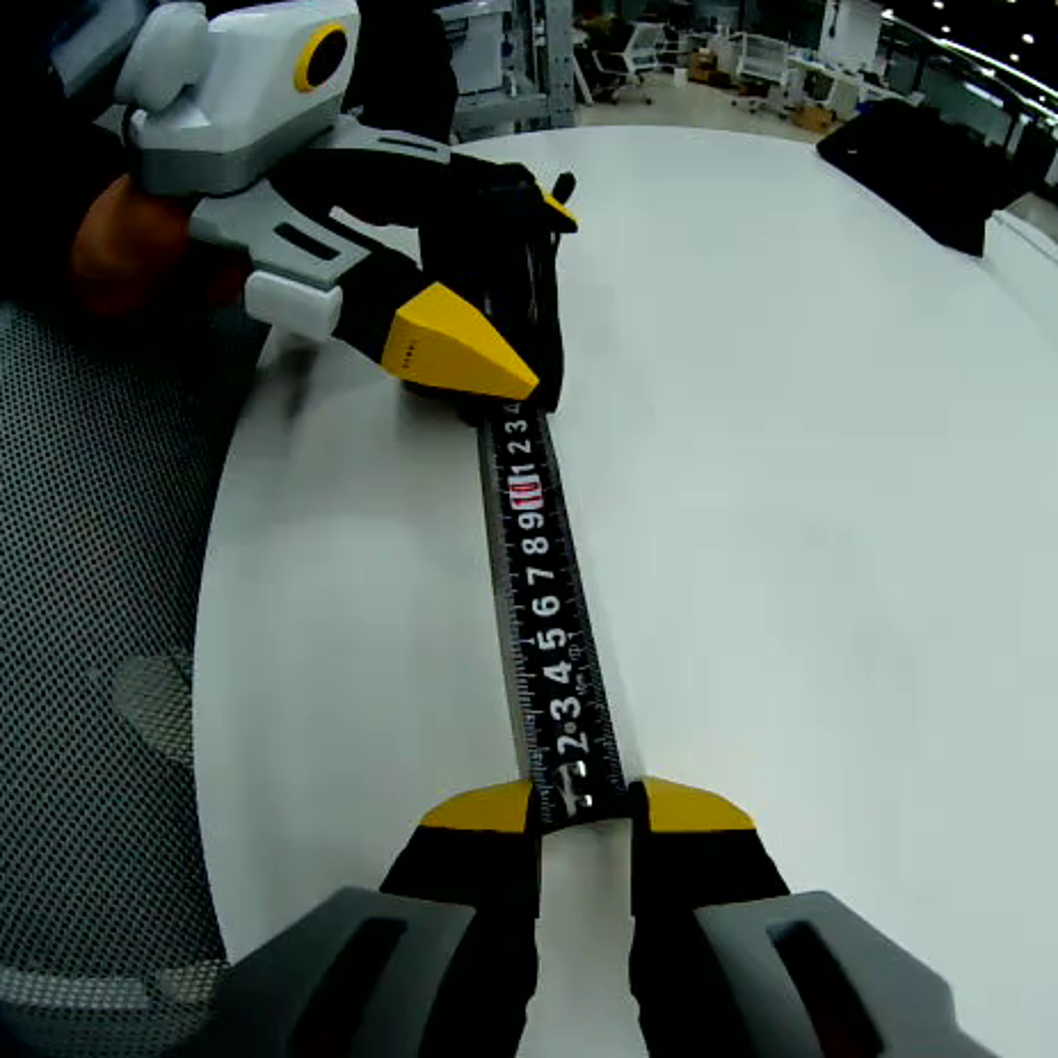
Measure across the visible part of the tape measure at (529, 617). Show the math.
Physical span ~ 2.4 cm
Edge pixels: (499, 624), (586, 606)
Span in the image = sqrt((586 - 499)**2 + (624 - 606)**2) = 89 px
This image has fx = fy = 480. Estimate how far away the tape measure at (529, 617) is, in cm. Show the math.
Depth = focal length * physical span / span in the image = 480 * 2.4 / 89 = 12.9 cm
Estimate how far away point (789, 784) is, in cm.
12.4
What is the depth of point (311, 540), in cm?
16.1
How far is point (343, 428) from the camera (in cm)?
18.5
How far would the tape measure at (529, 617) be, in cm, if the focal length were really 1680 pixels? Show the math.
Depth = focal length * physical span / span in the image = 1680 * 2.4 / 89 = 45.3 cm
